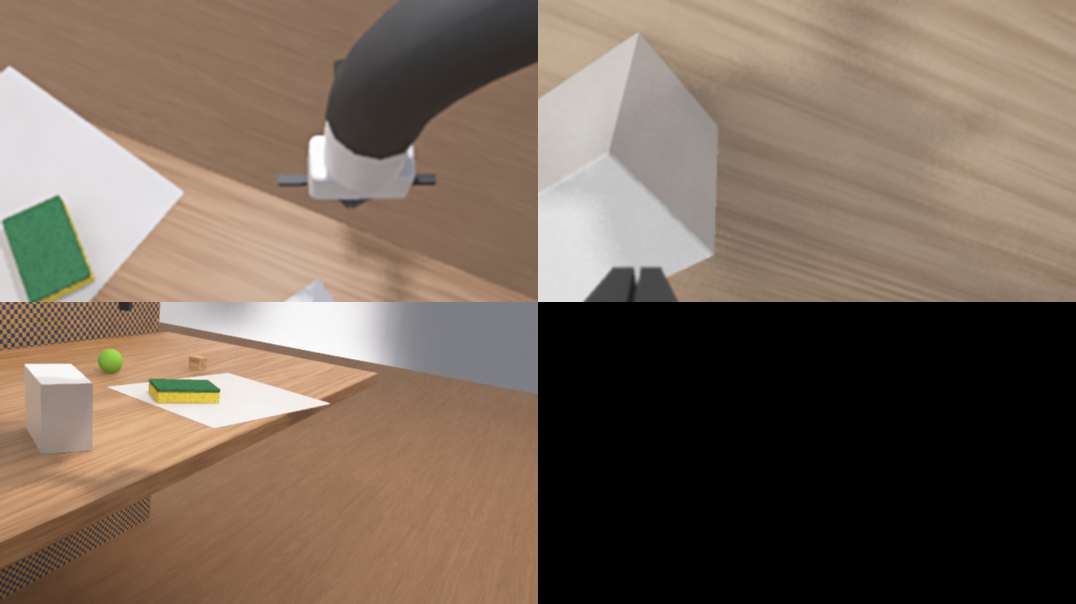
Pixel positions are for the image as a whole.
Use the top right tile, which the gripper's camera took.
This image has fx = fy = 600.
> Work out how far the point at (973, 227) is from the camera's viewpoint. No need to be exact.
Its depth is about 34 centimetres.
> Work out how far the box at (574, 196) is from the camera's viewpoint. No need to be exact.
Its depth is about 20 centimetres.
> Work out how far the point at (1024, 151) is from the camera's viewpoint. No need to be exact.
Its depth is about 31 centimetres.
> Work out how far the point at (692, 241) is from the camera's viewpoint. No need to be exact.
Its depth is about 21 centimetres.
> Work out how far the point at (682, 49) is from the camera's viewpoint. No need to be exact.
Its depth is about 26 centimetres.
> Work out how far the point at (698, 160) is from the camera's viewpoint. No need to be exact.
Its depth is about 25 centimetres.
